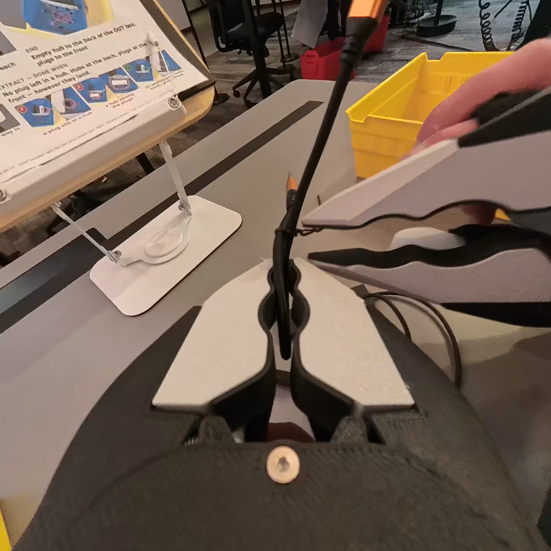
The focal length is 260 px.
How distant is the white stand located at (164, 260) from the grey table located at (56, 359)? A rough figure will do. around 18 cm
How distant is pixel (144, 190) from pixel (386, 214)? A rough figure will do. around 59 cm
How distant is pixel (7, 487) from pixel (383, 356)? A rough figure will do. around 39 cm
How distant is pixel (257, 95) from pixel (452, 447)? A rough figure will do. around 336 cm
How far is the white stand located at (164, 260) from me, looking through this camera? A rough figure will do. around 41 cm
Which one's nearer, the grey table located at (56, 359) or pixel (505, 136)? pixel (505, 136)
